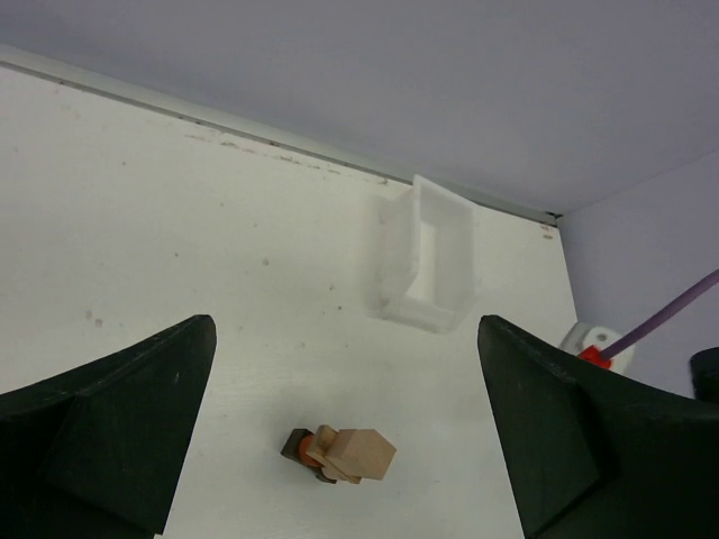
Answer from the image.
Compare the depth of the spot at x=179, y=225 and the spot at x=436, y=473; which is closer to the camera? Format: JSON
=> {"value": "spot at x=179, y=225"}
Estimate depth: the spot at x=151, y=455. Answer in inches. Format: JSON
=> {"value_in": 4.3}
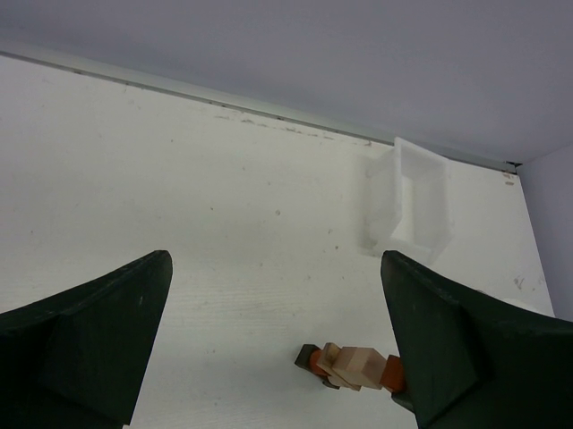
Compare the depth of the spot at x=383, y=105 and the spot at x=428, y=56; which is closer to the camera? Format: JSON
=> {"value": "spot at x=428, y=56"}
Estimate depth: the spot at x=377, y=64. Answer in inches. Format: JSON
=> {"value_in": 20.5}
